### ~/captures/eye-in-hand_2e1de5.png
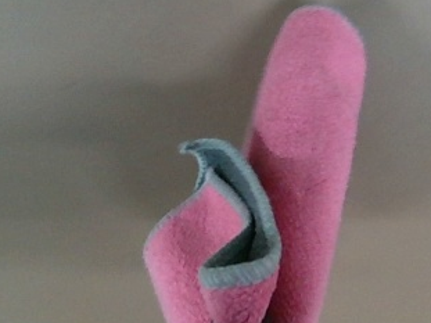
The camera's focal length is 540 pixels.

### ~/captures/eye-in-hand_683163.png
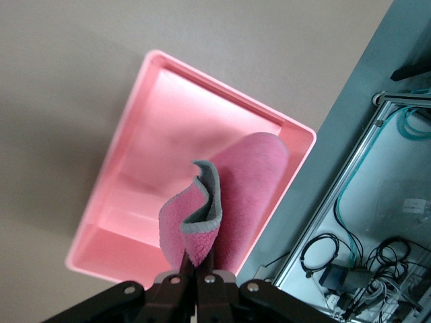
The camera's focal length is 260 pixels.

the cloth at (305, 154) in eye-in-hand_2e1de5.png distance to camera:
18.5 centimeters.
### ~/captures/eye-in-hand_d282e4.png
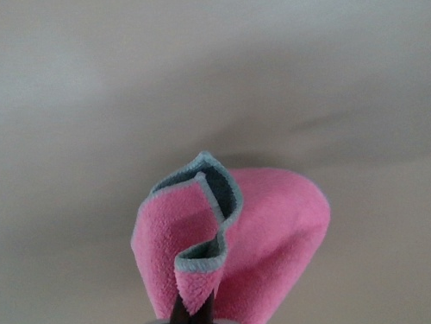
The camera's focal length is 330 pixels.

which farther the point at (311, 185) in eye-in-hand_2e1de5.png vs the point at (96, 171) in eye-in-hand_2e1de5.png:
The point at (96, 171) in eye-in-hand_2e1de5.png.
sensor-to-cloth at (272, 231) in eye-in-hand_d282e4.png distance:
20.4 centimeters.
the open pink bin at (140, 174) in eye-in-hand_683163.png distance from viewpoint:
43.8 centimeters.
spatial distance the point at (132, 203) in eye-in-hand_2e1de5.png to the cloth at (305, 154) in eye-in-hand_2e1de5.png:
21.1 centimeters.
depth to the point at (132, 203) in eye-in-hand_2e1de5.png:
37.4 centimeters.
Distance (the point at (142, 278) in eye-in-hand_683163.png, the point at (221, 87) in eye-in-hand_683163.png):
31.0 centimeters.
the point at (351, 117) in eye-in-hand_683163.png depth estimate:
124.4 centimeters.
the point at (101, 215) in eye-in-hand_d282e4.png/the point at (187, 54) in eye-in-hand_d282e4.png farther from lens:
The point at (101, 215) in eye-in-hand_d282e4.png.
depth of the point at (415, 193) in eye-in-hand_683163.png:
130.9 centimeters.
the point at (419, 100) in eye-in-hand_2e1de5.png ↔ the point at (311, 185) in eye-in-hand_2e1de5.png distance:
15.1 centimeters.
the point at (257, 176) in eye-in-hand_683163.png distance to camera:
17.8 centimeters.
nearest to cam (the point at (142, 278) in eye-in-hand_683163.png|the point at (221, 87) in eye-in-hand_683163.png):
The point at (221, 87) in eye-in-hand_683163.png.
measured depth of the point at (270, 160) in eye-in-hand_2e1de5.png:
18.7 centimeters.
